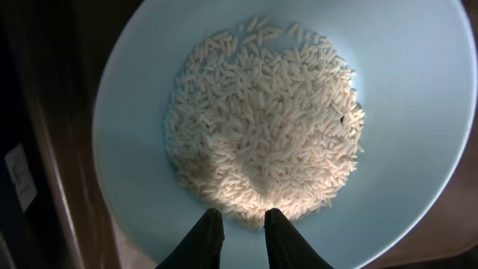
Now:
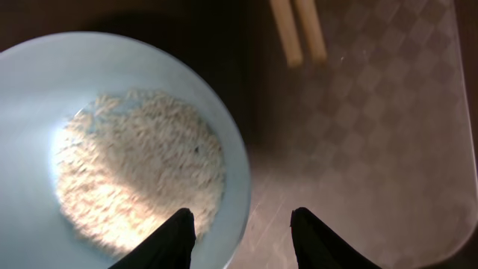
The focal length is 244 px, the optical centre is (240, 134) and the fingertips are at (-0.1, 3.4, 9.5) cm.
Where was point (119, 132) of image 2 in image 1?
[269, 74]
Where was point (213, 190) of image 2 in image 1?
[345, 167]
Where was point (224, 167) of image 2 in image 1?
[358, 145]
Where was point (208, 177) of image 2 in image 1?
[344, 152]
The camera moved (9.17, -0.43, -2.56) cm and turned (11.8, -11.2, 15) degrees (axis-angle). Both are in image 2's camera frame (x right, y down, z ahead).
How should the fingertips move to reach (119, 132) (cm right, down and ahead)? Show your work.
Match in image 1: (269, 74)
Lens distortion: small
Corrected for the turn = (269, 74) rotated by (-11.8, 11.2, -15) degrees = (307, 112)
Shift in x = 307 - 119 = 188 px
Pixels from centre = 307 - 240 = 67 px
Depth = (focal length * move right - pixels from centre * move ahead) / shift = (244 * 9.17 - 67 * (-2.56)) / 188 = (2237.48 - (-171.52)) / 188 = 2409 / 188 = 12.8 cm
Right of the camera = (x - centre x) * depth / focal length = (119 - 240) * 12.8 / 244 = -6.3 cm
Down from the camera = (y - centre y) * depth / focal length = (132 - 134) * 12.8 / 244 = -0.1 cm
From the fingertips = (right, down, depth) - fingertips = (-6.3, -0.1, 12.8) - (-0.1, 3.4, 9.5) = (-6.2, -3.5, 3.3) cm
Between the fingers? no
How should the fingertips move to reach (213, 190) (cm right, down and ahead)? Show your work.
Match in image 1: (345, 167)
Lens distortion: small
Corrected for the turn = (345, 167) rotated by (-11.8, 11.2, -15) degrees = (427, 187)
Shift in x = 427 - 213 = 214 px
Pixels from centre = 427 - 240 = 187 px
Depth = (focal length * move right - pixels from centre * move ahead) / shift = (244 * 9.17 - 187 * (-2.56)) / 214 = (2237.48 - (-478.72)) / 214 = 2716.2 / 214 = 12.7 cm
Right of the camera = (x - centre x) * depth / focal length = (213 - 240) * 12.7 / 244 = -1.4 cm
Down from the camera = (y - centre y) * depth / focal length = (190 - 134) * 12.7 / 244 = 2.9 cm
From the fingertips = (right, down, depth) - fingertips = (-1.4, 2.9, 12.7) - (-0.1, 3.4, 9.5) = (-1.3, -0.5, 3.2) cm
Between the fingers? no
